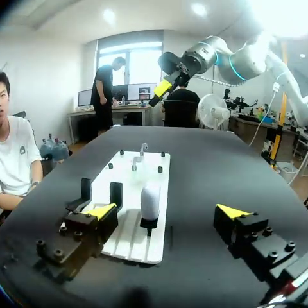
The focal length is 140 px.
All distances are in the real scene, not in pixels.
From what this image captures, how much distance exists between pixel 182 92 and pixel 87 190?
1.945 metres

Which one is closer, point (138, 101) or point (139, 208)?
point (139, 208)

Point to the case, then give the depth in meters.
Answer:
(149, 200), 0.149 meters

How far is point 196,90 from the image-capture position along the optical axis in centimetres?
253.0

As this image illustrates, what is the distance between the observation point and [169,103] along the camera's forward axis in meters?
1.717

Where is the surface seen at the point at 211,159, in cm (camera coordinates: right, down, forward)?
(16.6, 1.7, 36.6)

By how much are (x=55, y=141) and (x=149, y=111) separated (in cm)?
183.2

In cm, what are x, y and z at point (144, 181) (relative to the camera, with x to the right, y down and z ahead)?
(-2.0, 5.6, 26.7)

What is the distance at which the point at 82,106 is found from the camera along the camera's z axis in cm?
253.3

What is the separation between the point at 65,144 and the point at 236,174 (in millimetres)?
2081

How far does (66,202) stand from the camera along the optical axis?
0.211 m

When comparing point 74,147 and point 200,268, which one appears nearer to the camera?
point 200,268

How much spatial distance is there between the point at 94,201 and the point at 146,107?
2.112m

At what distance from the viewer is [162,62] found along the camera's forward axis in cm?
31.2

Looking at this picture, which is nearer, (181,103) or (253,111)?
(181,103)

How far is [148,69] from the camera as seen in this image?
8.278ft

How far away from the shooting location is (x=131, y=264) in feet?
0.392

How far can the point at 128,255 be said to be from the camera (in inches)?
4.93
